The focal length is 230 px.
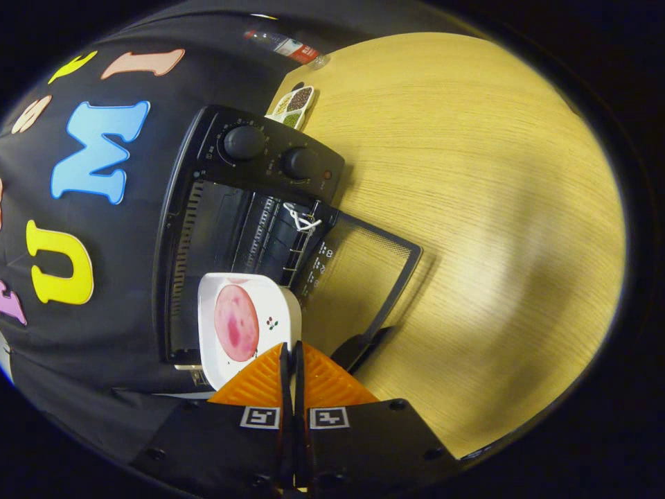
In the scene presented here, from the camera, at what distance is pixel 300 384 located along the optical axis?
0.089m

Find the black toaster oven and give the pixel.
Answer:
(236,229)

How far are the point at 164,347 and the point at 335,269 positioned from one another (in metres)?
0.241

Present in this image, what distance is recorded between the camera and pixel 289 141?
7.77 inches

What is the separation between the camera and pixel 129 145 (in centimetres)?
35.7

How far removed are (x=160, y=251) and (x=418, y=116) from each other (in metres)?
0.312

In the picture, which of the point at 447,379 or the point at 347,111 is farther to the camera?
the point at 347,111

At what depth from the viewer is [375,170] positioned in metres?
0.245

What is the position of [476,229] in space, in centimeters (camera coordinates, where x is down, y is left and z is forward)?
(-2.0, -12.5, 16.8)

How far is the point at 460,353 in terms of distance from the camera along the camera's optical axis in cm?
15.9

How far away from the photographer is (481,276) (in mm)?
161

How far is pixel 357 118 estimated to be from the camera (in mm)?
264

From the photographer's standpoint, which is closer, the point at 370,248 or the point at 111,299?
the point at 370,248

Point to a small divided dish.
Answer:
[294,104]

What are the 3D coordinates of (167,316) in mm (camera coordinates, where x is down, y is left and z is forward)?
(82, 173, 185)

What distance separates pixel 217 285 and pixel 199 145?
0.158 meters

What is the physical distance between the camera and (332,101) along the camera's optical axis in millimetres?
303

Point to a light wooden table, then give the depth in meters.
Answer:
(472,172), 0.168 meters

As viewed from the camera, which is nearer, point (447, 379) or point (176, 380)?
point (447, 379)

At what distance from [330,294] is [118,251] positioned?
0.637 m
